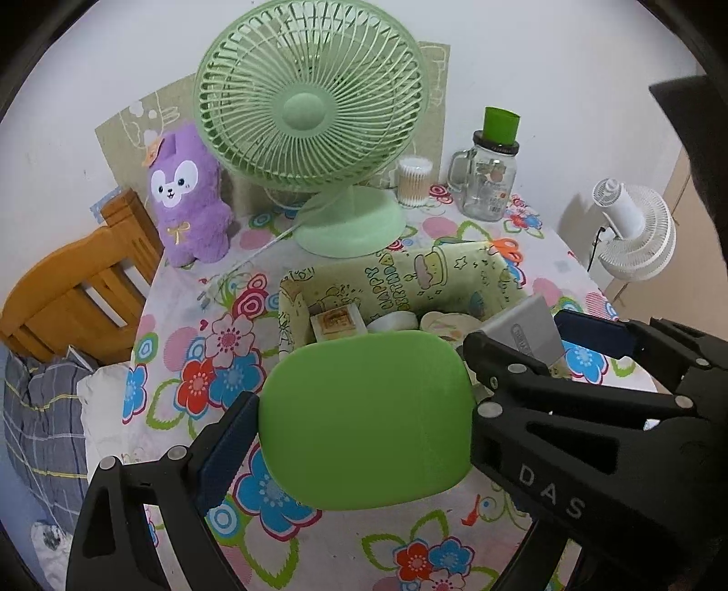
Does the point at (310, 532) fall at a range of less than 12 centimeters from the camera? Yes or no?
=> No
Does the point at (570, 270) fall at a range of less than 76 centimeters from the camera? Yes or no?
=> Yes
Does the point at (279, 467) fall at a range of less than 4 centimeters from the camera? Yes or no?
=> No
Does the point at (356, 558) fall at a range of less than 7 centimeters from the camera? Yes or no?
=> No
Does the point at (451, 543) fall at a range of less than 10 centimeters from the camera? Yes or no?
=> No
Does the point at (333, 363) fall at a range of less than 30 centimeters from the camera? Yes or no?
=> Yes
